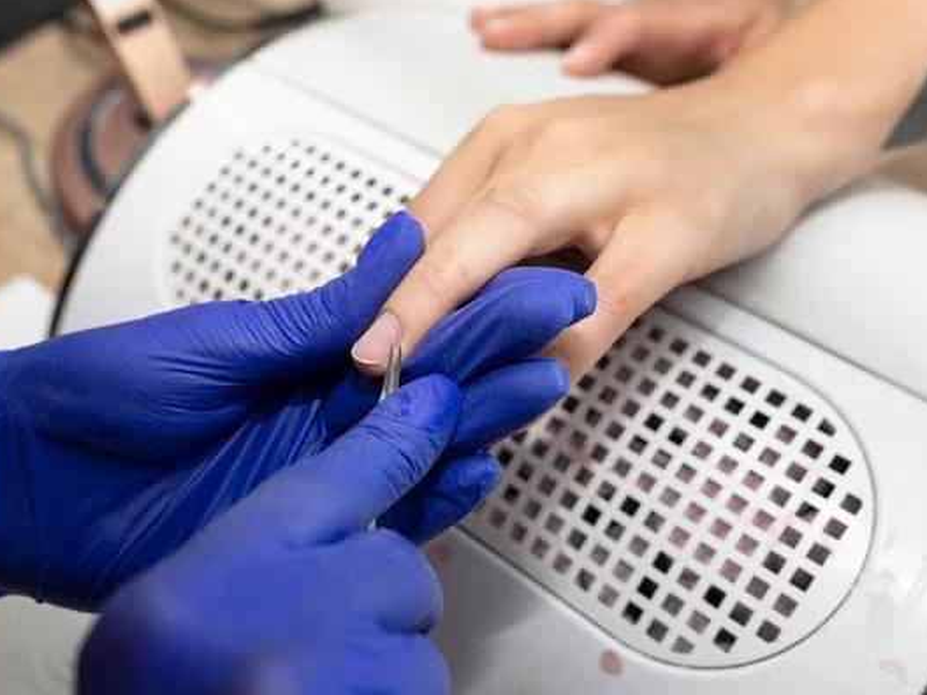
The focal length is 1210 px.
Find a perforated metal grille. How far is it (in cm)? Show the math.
Pixel: (607, 468)
Edge pixels: (206, 183), (839, 600)
Size in the image = √((839 - 206)² + (600 - 183)²) = 758 px
Physical size ≈ 20.5 cm
Depth = focal length · physical size / size in the image = 1210 · 20.5 / 758 = 32.7 cm
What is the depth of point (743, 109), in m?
0.37
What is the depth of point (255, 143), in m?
0.41
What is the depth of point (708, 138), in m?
0.35
